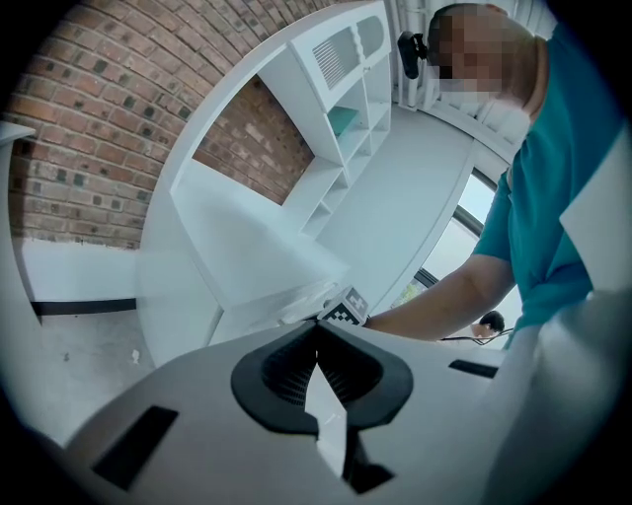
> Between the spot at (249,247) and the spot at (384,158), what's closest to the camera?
The spot at (249,247) is closer to the camera.
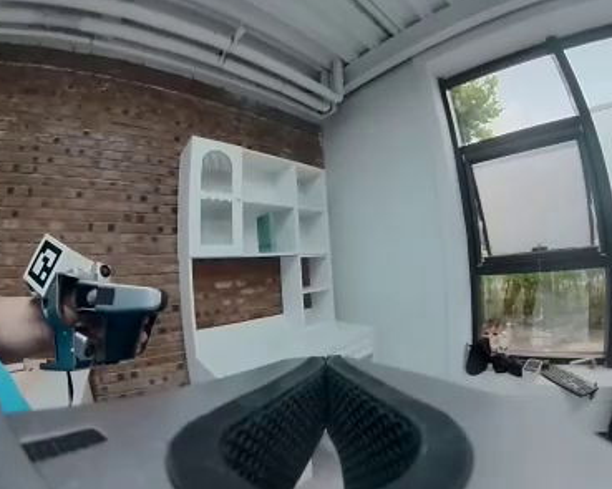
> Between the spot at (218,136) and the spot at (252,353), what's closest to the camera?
The spot at (252,353) is closer to the camera.
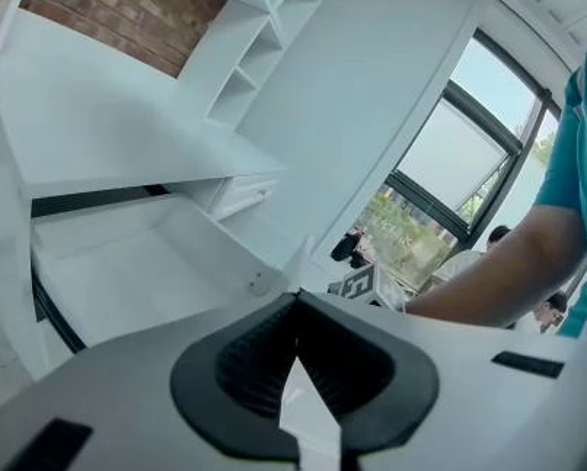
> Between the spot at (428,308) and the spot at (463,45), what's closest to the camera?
The spot at (428,308) is closer to the camera.
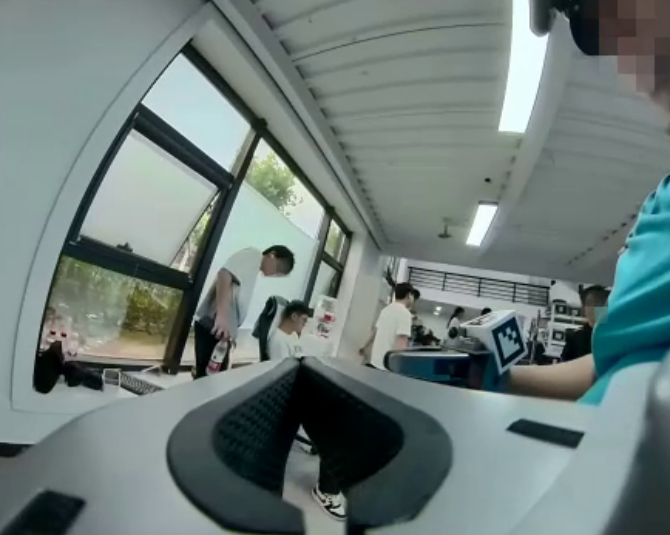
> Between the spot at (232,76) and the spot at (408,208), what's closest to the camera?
The spot at (232,76) is closer to the camera.
